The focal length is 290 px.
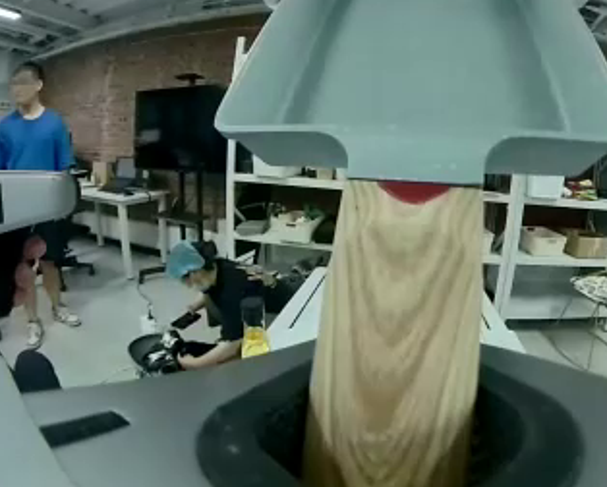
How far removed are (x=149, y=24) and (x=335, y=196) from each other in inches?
112.48

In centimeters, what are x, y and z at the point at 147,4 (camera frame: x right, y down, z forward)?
(-205.6, -264.4, 278.2)

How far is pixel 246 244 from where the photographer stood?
2670mm

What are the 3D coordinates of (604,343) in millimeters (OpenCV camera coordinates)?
(2081, 862, 1391)

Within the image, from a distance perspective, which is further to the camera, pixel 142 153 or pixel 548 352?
pixel 142 153

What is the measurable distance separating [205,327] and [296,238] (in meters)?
0.961

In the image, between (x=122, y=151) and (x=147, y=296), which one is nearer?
(x=147, y=296)

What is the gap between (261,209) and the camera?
2.678 meters

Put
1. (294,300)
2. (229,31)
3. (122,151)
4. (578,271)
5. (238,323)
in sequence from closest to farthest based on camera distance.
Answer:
(294,300)
(238,323)
(578,271)
(229,31)
(122,151)

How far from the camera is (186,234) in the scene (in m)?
3.087

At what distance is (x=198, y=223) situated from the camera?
266.4cm

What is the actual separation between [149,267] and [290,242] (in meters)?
1.935

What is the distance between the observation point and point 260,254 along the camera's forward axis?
2.921 metres

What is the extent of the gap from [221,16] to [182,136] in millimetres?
1309

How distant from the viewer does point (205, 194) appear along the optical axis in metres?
3.034

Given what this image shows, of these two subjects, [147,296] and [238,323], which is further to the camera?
[147,296]

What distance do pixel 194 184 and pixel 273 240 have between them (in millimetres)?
1334

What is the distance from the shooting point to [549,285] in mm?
1931

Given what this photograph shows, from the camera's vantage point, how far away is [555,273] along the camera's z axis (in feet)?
6.238

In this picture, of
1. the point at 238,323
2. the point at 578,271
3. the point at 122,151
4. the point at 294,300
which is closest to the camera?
the point at 294,300

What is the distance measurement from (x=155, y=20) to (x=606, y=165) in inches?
187.73

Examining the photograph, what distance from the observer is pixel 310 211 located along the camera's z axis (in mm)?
2176

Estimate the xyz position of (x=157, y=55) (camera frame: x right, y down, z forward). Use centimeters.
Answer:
(-178.8, -201.5, 293.1)
